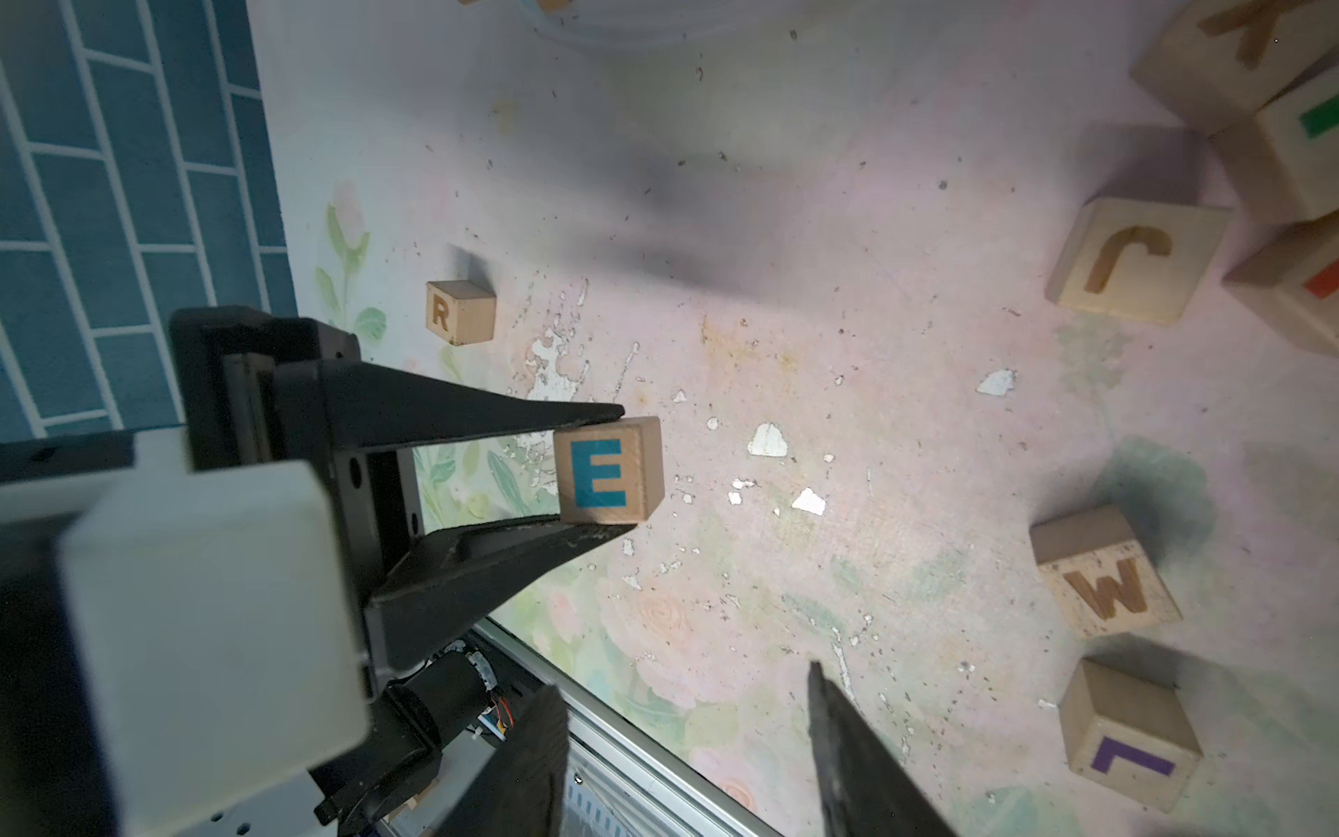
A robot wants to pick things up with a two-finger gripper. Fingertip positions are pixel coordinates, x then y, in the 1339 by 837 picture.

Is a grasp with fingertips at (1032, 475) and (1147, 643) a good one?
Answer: Yes

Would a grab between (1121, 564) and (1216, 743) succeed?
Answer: No

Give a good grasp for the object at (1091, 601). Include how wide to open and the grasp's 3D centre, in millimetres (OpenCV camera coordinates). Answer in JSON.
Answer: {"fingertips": [[1016, 578], [1181, 536]], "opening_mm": 52, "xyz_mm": [157, 44, 178]}

